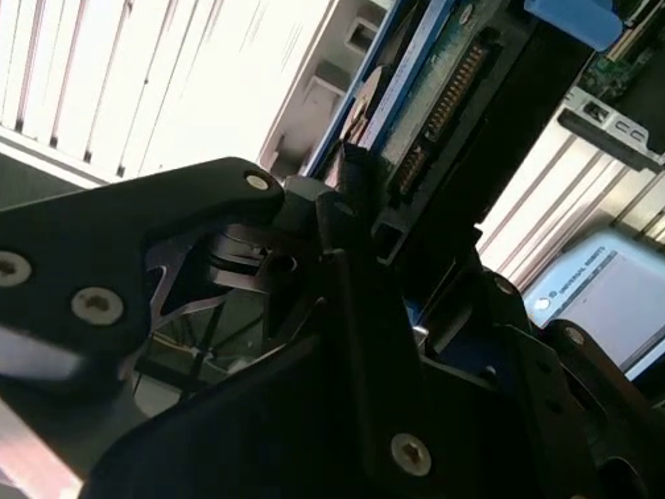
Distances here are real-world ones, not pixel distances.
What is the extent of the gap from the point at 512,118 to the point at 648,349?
0.725m

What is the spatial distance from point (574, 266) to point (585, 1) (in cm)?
58.1

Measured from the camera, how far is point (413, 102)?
140mm

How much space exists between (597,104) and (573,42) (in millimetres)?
309

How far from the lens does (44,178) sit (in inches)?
64.48

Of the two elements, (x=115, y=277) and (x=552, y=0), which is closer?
(x=115, y=277)

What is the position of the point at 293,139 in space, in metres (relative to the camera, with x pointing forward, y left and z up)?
(0.586, 0.043, 0.123)

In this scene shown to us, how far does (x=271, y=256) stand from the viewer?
11.2cm

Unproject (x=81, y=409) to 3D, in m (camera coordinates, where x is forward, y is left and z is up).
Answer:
(0.068, 0.031, -0.020)

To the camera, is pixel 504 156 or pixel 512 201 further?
pixel 512 201

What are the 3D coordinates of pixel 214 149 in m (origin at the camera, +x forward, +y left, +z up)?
(0.612, 0.136, 0.116)

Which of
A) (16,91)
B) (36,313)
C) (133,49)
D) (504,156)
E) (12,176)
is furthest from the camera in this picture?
(12,176)

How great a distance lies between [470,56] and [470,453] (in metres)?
0.081

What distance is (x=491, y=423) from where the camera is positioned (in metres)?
0.086

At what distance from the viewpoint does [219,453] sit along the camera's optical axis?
0.064m

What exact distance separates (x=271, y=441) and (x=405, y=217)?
0.236 feet

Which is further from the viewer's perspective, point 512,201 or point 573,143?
point 512,201

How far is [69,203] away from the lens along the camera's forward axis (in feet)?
0.275

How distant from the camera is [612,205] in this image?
1.994 feet

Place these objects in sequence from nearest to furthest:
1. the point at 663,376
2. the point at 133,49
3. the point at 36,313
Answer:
the point at 36,313
the point at 133,49
the point at 663,376

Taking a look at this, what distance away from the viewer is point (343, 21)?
511 mm

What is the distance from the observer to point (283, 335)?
104 millimetres
